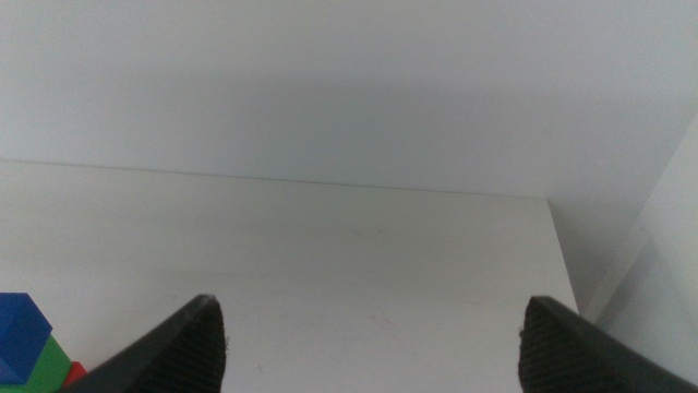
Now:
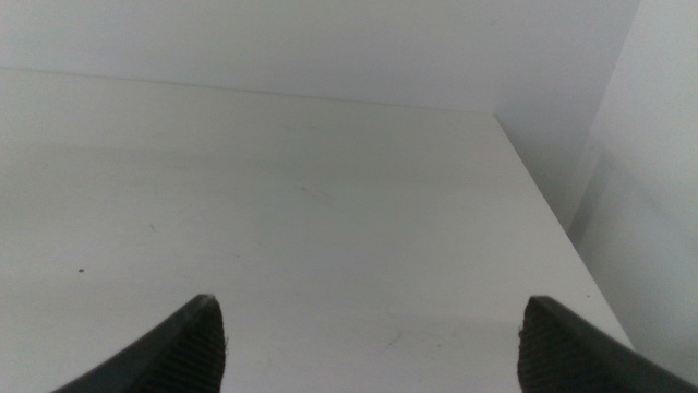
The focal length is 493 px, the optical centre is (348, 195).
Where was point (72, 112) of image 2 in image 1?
[184, 226]
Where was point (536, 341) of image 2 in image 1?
on the gripper
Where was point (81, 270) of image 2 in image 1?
out of view
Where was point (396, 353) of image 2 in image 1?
out of view
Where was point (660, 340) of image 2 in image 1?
out of view
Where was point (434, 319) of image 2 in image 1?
out of view
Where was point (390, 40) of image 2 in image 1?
[449, 140]
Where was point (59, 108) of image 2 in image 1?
[173, 221]
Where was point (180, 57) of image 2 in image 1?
[264, 157]
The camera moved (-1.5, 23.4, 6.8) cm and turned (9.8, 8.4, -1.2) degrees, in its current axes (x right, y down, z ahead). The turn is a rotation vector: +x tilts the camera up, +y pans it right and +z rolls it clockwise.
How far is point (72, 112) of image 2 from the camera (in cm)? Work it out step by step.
Same point in image 1: (184, 226)
Lens distortion: small
With the camera's turn undone = (184, 226) rotated by (-9.8, -8.4, 1.2) degrees = (92, 313)
Shift in y = 313 - 112 = 201 px
Pixels from centre = 313 - 195 = 118 px
Depth = (focal length × move down - pixels from centre × move ahead) / shift = (493 × 23.4 - 118 × 6.8) / 201 = (11536.2 - 802.4) / 201 = 10733.8 / 201 = 53.4 cm
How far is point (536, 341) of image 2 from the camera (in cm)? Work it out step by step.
Same point in image 1: it moves with the camera, so can't triangulate
Depth ≈ 10.9 cm
